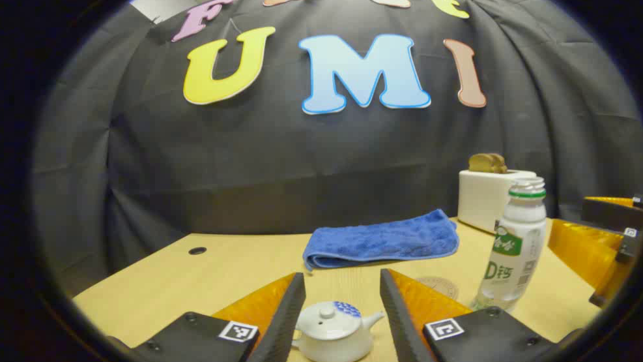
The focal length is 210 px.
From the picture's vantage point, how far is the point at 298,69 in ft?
1.859

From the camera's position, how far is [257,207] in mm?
611

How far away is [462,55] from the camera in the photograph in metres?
0.461

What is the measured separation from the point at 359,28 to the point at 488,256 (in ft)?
2.767

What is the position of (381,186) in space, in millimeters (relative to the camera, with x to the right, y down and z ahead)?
(172, 17, 575)

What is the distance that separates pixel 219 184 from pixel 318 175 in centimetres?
32.0

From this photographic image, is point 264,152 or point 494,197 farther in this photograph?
point 264,152

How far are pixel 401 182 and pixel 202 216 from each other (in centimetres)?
66.7

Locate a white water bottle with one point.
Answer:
(516, 250)

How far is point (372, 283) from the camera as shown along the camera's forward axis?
314 millimetres

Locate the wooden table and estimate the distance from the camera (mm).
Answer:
[181,283], 313 mm

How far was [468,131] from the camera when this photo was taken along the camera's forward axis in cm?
50.8

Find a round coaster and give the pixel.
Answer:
[438, 284]

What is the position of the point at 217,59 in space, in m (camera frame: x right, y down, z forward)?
(-0.390, -0.496, 0.559)

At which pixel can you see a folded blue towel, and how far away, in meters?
[383, 241], 0.413 meters

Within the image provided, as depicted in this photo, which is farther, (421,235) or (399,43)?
(399,43)

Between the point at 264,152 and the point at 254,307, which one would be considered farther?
the point at 264,152

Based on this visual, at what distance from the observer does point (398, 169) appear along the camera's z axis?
564 millimetres

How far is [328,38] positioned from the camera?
1.782ft

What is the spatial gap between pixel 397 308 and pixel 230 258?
49.6 cm

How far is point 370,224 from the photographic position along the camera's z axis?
0.592 m

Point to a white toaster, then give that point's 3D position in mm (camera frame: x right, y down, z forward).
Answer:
(487,198), at (387, 47, 367)

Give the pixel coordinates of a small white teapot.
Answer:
(334, 335)
